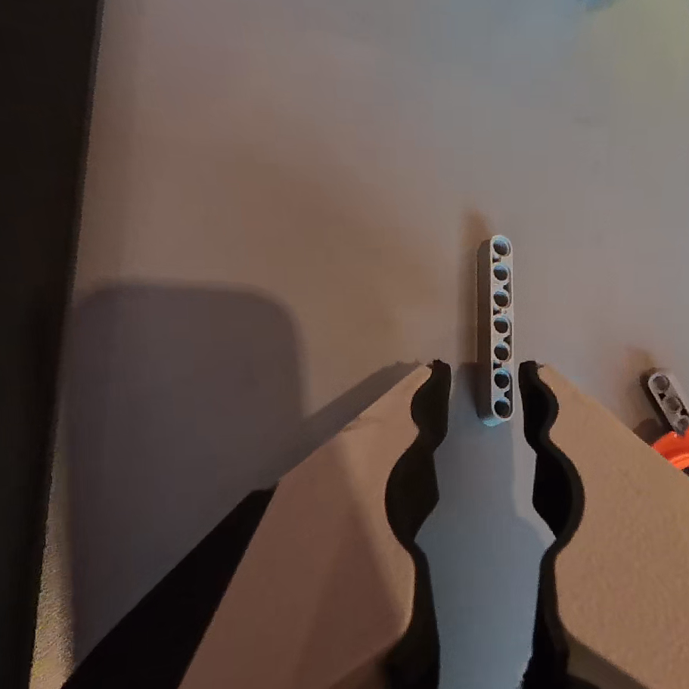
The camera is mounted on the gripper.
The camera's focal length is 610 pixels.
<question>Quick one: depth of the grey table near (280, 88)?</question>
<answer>about 7.1 in</answer>
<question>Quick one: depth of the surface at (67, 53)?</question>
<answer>about 6.0 in</answer>
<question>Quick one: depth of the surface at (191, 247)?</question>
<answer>about 6.3 in</answer>
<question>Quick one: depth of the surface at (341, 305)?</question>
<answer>about 6.5 in</answer>
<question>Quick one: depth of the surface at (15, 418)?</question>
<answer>about 4.9 in</answer>
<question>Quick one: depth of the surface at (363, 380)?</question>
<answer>about 6.3 in</answer>
